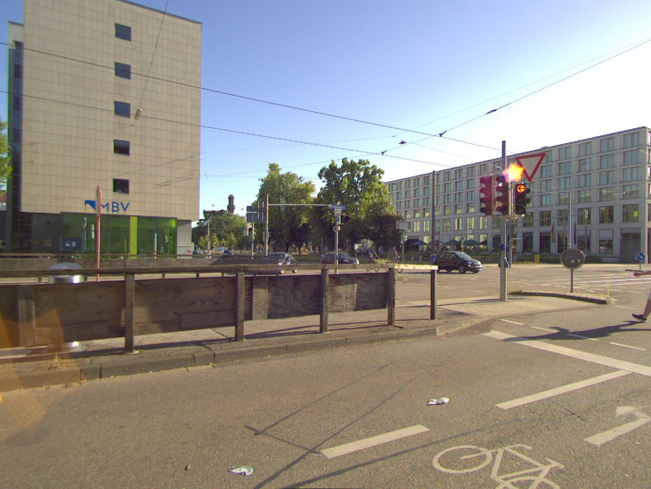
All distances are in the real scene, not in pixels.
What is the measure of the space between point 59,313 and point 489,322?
718 centimetres

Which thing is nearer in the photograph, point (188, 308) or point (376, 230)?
point (188, 308)

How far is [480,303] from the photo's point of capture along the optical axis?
1018 cm

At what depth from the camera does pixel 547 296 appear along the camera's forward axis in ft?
38.5

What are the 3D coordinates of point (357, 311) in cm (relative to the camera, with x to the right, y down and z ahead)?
(67, 136, 856)

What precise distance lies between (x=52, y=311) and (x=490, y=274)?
22523 mm

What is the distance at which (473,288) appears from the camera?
14.7 metres

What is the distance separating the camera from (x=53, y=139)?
108 feet

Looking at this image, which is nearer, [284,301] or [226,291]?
[226,291]

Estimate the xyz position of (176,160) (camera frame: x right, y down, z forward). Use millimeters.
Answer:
(-14215, -7629, 38030)

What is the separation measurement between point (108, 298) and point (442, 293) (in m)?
10.3

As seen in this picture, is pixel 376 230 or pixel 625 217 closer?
pixel 376 230

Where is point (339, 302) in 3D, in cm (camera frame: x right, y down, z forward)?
(23, 94, 672)

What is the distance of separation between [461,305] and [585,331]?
290cm

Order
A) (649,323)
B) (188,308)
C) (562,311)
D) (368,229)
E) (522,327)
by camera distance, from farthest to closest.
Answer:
(368,229) > (562,311) > (649,323) > (522,327) > (188,308)

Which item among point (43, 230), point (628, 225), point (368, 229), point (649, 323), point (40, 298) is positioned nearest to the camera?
point (40, 298)

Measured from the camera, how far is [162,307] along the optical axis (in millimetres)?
5236

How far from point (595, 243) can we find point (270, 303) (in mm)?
87532

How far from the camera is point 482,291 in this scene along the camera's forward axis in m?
13.5

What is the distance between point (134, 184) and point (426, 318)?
35.0 meters

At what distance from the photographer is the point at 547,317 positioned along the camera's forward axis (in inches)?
342

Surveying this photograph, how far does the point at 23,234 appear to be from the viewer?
46.1m

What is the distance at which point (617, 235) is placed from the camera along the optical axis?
73535mm
